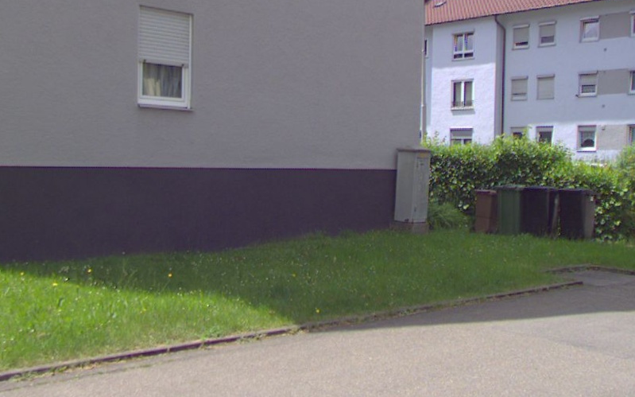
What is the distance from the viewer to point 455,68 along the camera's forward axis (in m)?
45.1

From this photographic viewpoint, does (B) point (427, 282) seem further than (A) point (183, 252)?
No

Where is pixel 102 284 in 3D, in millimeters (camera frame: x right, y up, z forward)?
(-2193, -847, 7903)

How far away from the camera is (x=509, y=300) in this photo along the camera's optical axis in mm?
8450

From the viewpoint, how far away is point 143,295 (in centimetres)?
712

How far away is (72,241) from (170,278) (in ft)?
8.04

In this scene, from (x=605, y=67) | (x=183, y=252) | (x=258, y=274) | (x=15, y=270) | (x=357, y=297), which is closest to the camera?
(x=357, y=297)

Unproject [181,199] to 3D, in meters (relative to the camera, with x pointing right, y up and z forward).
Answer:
(-2.06, -0.01, 11.74)

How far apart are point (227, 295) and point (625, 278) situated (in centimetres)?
592

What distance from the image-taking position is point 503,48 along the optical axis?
43.5 m

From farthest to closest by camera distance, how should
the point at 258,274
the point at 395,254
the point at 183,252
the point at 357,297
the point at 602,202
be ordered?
the point at 602,202, the point at 395,254, the point at 183,252, the point at 258,274, the point at 357,297

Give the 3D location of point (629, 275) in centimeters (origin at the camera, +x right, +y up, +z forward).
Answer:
(406, -97, 1084)

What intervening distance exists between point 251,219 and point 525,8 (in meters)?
33.7

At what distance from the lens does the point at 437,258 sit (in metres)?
10.8

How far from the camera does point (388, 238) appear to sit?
1340cm

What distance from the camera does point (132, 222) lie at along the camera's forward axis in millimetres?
11150

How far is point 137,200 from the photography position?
36.7ft

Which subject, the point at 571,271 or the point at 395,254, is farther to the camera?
the point at 395,254

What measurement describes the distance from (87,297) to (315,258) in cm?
445

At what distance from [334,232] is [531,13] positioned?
105 ft

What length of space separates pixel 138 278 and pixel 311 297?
7.58 ft

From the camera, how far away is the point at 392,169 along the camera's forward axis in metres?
15.2

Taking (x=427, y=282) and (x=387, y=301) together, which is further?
(x=427, y=282)
